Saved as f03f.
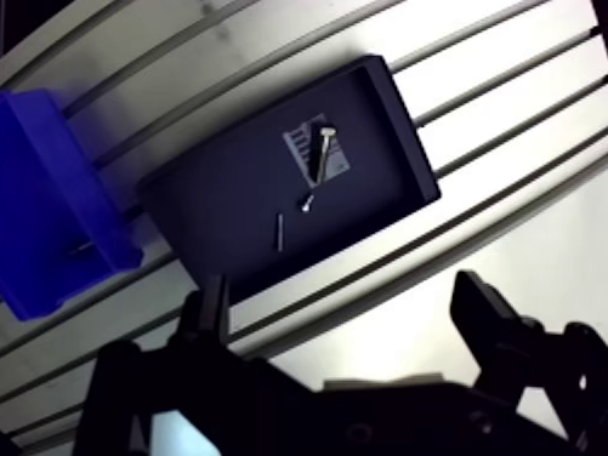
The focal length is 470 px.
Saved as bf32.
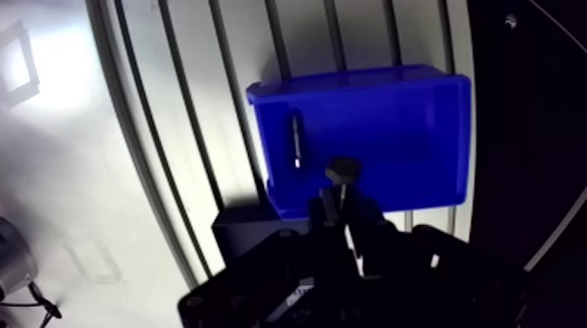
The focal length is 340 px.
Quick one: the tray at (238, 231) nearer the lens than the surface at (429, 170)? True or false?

False

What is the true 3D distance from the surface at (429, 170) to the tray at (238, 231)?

About 20.9 centimeters

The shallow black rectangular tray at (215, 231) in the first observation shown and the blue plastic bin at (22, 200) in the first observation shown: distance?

About 17.2 centimeters

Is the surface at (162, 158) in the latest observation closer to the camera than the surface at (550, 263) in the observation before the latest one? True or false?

True

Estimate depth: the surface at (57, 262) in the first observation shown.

About 36.7 centimeters

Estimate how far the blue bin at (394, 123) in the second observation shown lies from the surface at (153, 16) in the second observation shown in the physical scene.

About 25.0 centimeters

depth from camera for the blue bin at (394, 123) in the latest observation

About 29.5 centimeters

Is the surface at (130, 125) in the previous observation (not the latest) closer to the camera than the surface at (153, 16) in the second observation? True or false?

False

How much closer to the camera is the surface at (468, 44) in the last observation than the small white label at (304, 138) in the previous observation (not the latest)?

10.5 centimeters

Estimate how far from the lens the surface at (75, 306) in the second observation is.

About 50.1 centimeters

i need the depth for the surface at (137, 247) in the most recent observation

About 39.7 centimeters

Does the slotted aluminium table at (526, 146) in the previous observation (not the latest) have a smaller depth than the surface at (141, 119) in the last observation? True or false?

False

